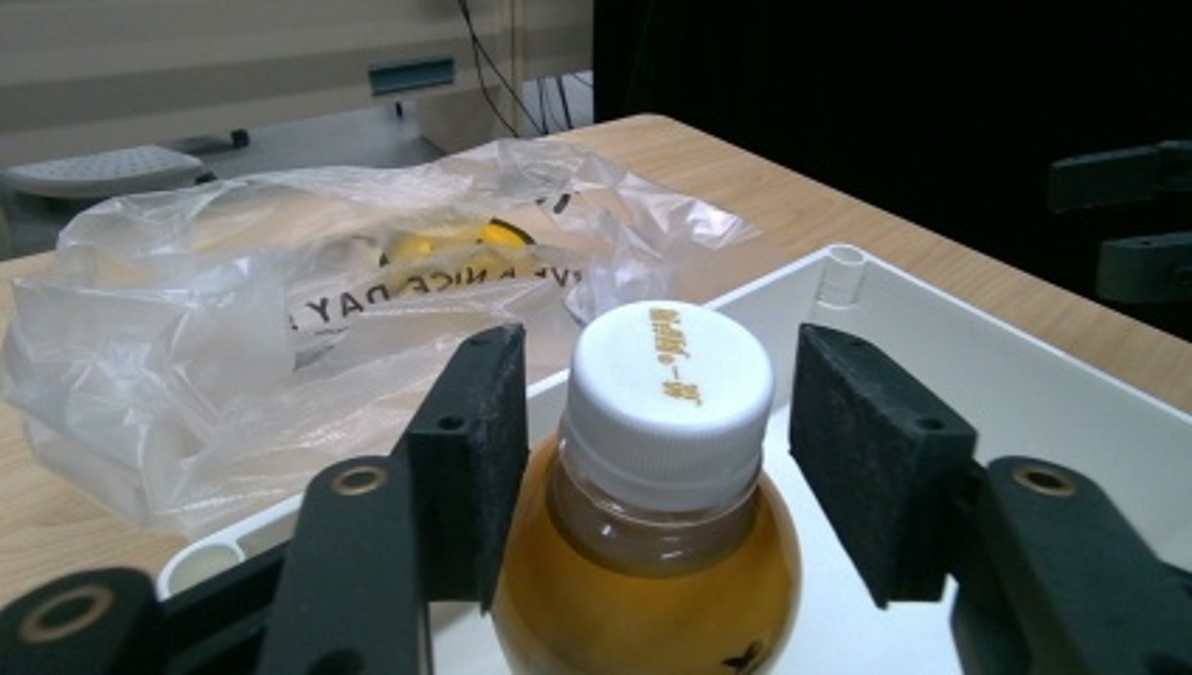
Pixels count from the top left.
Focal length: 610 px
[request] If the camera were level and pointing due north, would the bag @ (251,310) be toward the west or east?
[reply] west
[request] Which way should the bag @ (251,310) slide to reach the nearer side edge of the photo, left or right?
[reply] left
